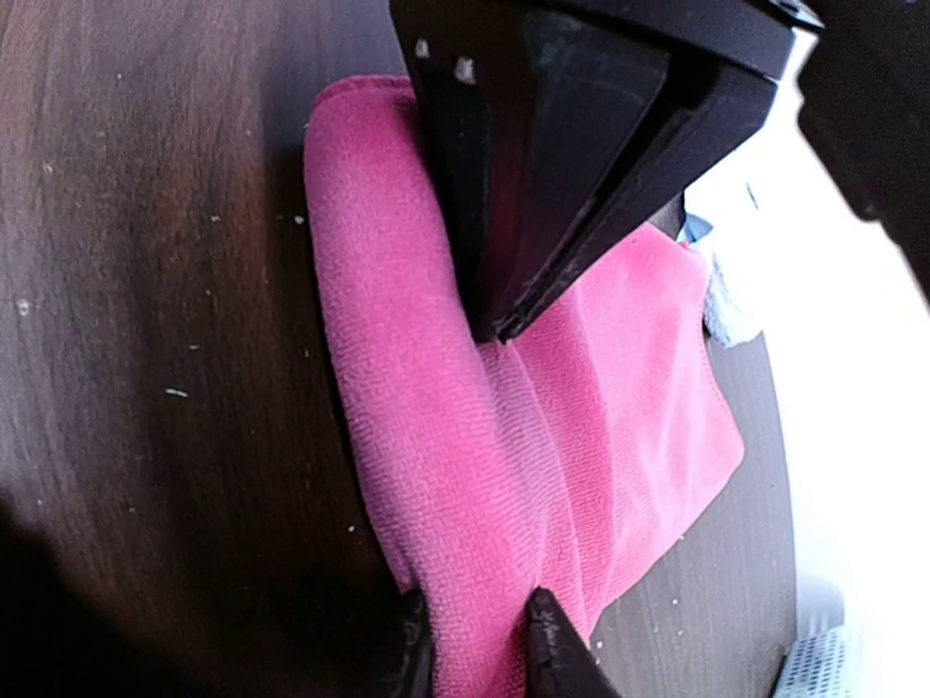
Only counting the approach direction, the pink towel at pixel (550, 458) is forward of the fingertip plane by 30 millimeters.
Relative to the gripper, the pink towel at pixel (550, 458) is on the right.
